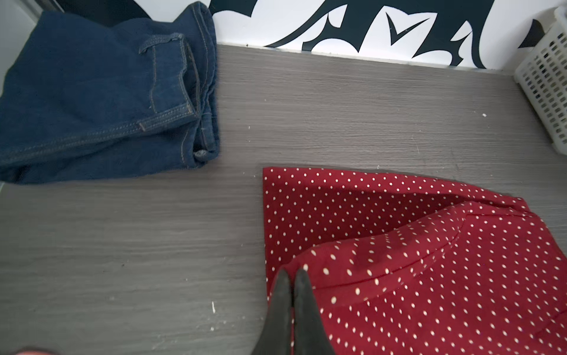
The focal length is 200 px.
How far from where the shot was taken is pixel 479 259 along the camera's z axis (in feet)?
0.827

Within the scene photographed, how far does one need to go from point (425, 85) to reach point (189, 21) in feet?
1.410

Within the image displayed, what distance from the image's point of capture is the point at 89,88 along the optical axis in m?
0.229

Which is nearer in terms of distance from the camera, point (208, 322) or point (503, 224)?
point (208, 322)

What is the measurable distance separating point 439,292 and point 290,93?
0.322 metres

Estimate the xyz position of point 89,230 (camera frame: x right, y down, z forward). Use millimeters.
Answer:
(-225, 63, 222)

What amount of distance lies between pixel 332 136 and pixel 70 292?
35.0cm

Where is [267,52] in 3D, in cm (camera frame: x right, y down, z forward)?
(-4.2, -19.9, 35.8)

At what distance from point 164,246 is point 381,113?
369 millimetres

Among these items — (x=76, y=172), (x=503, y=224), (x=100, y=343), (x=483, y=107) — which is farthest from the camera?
(x=483, y=107)

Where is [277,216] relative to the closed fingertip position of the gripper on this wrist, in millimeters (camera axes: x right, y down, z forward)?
(-14, 3, 152)

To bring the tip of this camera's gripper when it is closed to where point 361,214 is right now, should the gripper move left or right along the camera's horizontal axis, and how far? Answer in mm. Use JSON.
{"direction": "right", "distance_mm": 94}

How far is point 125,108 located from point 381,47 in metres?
0.450

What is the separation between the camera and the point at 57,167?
221 millimetres

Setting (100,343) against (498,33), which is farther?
(498,33)

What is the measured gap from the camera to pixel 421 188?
11.16 inches

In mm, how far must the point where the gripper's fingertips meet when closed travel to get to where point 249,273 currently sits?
153

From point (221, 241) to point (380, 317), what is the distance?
7.51 inches

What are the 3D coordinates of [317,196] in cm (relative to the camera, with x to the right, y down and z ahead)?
(3.6, 3.2, 26.1)

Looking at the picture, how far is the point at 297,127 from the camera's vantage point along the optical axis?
1.015 ft

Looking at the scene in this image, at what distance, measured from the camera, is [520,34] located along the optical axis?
0.396 m

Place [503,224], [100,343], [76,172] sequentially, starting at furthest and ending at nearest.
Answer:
[503,224] → [76,172] → [100,343]

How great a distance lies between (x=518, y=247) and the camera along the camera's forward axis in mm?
266

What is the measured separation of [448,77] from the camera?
15.87 inches

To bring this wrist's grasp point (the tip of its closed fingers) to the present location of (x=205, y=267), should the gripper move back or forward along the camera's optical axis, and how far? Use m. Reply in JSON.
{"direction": "forward", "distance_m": 0.130}

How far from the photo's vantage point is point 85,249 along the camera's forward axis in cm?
21.5

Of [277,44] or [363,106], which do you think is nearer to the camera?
[363,106]
